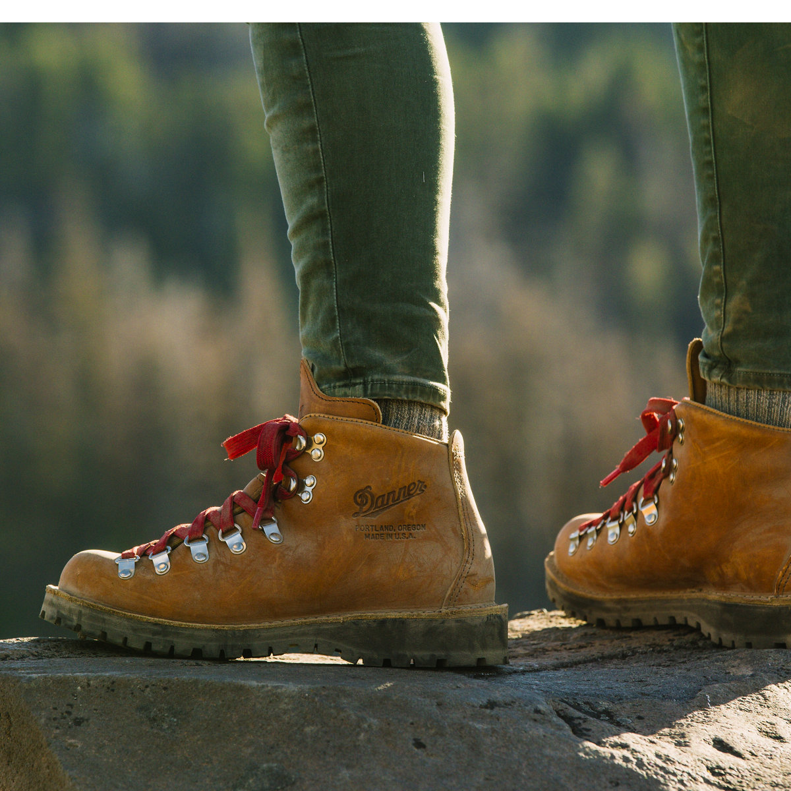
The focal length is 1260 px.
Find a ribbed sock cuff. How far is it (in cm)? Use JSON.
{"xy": [414, 418], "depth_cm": 80.9}
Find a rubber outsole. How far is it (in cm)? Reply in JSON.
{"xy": [303, 636], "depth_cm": 79.6}
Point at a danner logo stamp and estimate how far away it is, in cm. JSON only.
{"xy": [384, 499], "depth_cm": 80.3}
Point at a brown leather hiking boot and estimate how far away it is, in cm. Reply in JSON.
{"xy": [310, 554], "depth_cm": 79.8}
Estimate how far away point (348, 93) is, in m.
0.774
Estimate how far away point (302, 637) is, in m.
0.796
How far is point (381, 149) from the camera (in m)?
0.779
